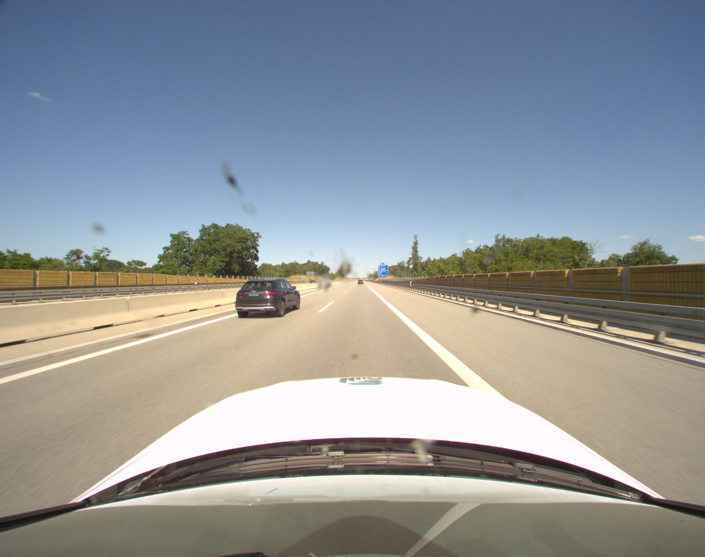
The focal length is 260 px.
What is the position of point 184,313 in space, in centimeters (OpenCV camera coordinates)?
(-692, 146, 1055)

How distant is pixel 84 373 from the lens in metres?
4.35

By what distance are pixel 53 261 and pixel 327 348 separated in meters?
54.7

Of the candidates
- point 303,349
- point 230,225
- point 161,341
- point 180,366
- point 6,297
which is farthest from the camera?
point 230,225

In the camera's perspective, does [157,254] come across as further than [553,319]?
Yes

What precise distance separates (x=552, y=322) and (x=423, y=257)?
5722 centimetres

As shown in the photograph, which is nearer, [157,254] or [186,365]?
[186,365]

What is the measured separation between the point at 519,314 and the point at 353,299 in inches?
471

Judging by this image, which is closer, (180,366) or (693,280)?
(180,366)

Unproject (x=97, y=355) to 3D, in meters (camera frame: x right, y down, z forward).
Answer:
(-5.36, 1.60, 5.43)

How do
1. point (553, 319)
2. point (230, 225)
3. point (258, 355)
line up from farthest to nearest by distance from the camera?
point (230, 225)
point (553, 319)
point (258, 355)

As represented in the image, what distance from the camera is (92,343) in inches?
243

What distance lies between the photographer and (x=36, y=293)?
18180 millimetres

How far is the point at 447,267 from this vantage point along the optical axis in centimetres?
5069

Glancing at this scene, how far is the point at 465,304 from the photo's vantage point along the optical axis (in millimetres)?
14462

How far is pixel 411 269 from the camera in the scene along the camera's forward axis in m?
65.3

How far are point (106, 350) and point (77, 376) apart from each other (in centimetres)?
186

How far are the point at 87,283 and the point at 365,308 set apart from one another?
23.7 meters

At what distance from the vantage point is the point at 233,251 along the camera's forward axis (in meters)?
52.8

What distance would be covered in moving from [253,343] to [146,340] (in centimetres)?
304

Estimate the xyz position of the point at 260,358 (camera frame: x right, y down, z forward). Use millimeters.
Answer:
(-1876, 1558, 5086)

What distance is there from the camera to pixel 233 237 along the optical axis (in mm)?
54090

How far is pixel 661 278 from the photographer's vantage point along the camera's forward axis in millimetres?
6753
